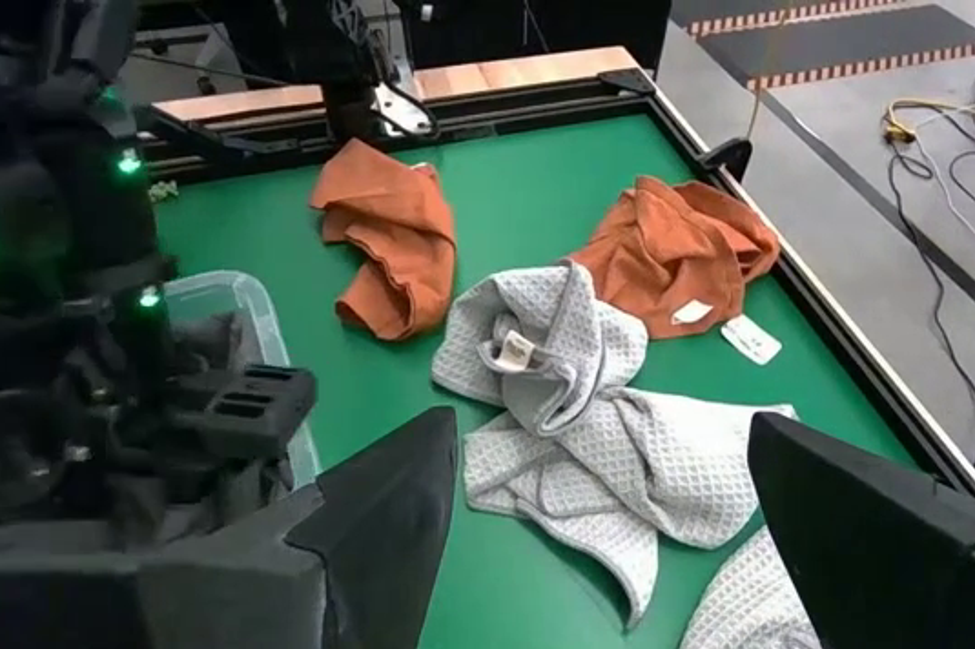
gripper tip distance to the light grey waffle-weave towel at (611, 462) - 33.0 cm
